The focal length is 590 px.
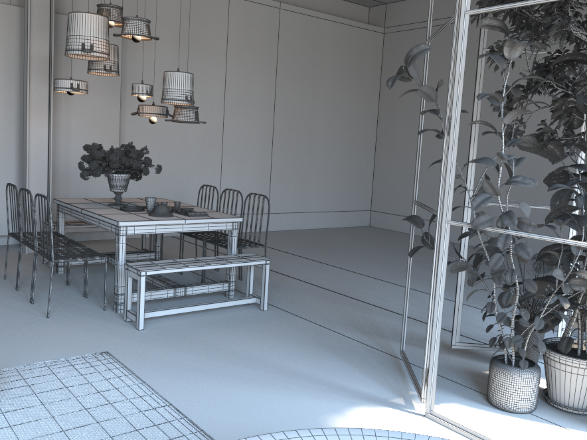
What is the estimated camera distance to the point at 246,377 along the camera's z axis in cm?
380

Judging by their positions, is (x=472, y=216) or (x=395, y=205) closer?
(x=472, y=216)

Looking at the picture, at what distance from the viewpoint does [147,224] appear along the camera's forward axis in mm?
5015

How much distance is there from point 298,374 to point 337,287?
8.39 feet

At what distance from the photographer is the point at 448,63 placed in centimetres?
1020

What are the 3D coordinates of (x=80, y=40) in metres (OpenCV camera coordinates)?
(-1.98, -1.67, 5.45)

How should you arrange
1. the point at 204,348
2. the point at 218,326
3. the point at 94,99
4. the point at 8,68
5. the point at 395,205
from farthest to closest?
the point at 395,205
the point at 94,99
the point at 8,68
the point at 218,326
the point at 204,348

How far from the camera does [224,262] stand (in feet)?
16.5

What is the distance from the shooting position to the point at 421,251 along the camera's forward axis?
9.14 m

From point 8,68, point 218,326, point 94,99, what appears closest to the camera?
point 218,326

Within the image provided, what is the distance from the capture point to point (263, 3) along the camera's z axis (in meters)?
9.56

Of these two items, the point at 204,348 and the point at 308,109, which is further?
the point at 308,109

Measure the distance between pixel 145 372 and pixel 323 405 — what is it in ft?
3.86

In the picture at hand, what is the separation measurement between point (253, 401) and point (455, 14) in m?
2.45

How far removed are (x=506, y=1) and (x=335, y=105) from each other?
7.09m

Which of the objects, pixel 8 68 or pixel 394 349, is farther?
pixel 8 68

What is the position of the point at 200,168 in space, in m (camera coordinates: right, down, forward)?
(-1.46, -0.81, 9.27)

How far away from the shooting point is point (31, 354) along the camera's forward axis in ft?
13.1

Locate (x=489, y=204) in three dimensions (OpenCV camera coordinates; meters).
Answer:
(1.43, -0.11, 4.29)

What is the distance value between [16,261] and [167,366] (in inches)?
145

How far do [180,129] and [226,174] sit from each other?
110cm

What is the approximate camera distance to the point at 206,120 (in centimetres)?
922

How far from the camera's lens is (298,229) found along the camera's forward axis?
10646mm
